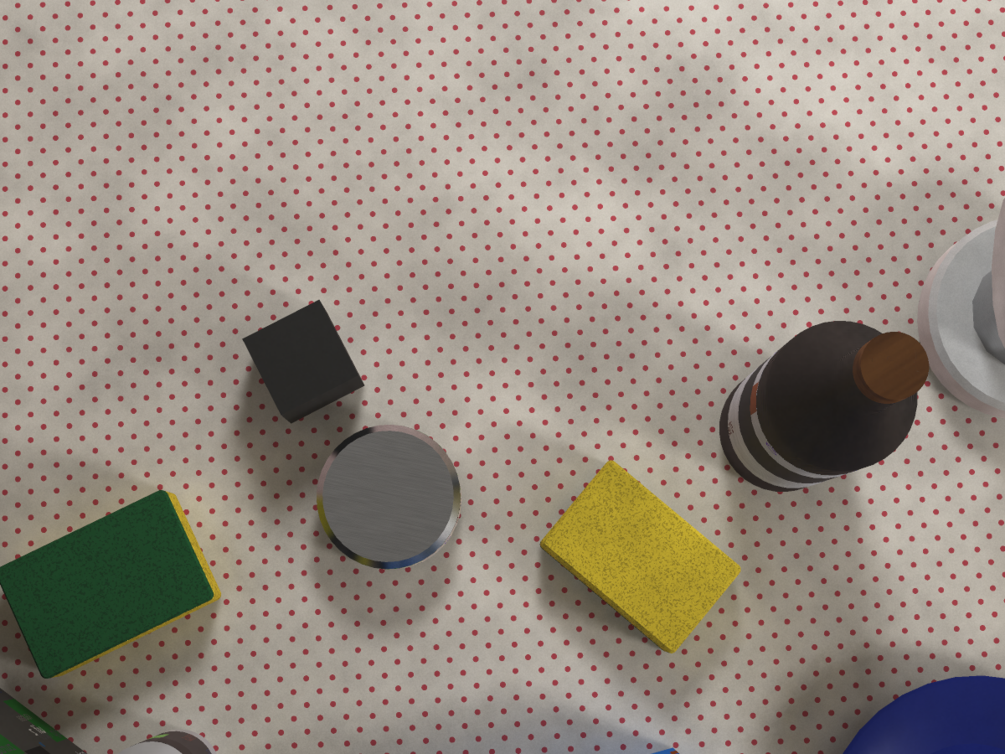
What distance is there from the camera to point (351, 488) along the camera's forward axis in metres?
1.013

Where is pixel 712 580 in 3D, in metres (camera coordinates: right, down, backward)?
(0.122, 0.119, -1.008)

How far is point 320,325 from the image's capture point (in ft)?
3.312

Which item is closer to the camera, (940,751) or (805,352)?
(805,352)

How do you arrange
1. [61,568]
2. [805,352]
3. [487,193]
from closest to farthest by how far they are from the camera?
1. [805,352]
2. [61,568]
3. [487,193]

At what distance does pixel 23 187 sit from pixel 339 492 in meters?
0.280

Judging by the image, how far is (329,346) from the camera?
1.008 meters

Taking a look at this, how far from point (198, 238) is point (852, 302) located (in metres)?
0.405

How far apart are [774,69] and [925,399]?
22.5cm

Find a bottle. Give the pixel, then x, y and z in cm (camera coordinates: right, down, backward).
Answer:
(823, 405), at (15.4, 1.4, -82.7)

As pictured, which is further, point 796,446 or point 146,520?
point 146,520

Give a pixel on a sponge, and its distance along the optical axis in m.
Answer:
[108, 584], 1.006 m

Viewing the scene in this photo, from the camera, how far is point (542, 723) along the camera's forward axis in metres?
1.031

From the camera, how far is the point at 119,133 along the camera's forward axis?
42.31 inches

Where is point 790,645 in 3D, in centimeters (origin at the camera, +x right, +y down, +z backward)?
(17.3, 16.1, -103.8)

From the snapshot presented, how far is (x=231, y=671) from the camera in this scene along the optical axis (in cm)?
103.4

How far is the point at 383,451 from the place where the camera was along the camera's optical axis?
1016mm

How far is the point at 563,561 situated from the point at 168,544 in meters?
0.231

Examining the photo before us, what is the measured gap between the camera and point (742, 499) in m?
1.048
